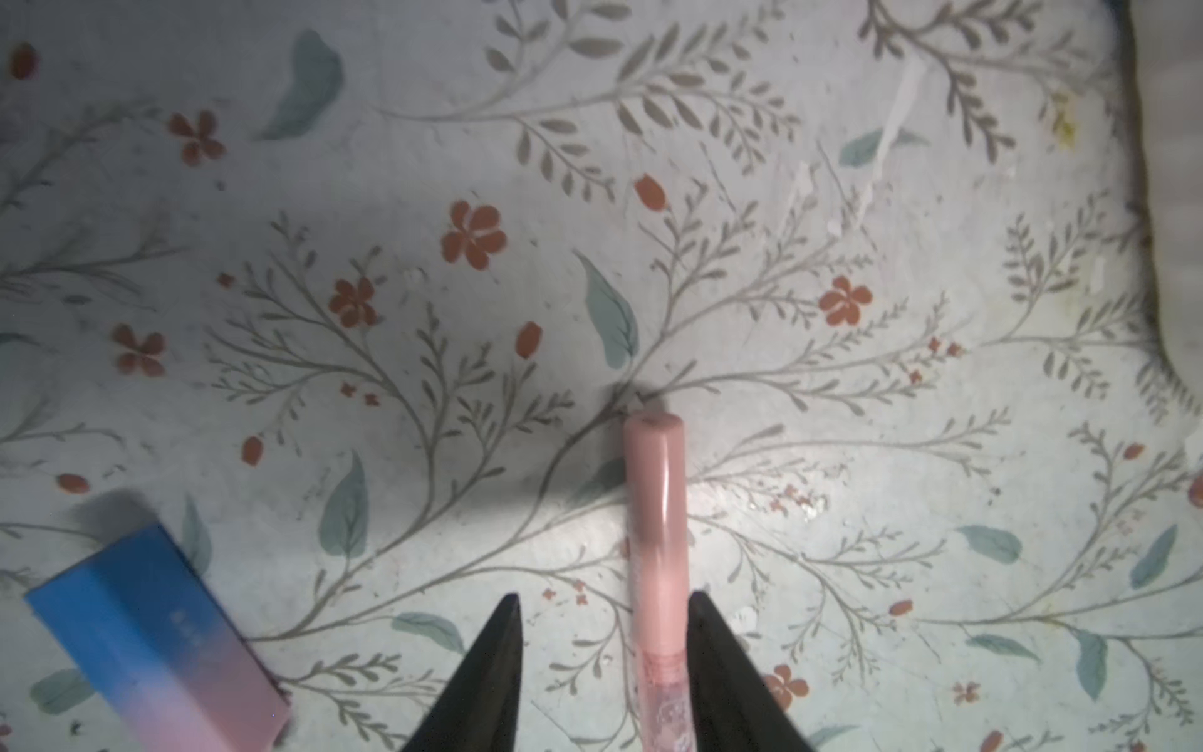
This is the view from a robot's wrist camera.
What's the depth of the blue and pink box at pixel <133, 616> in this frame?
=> 104 mm
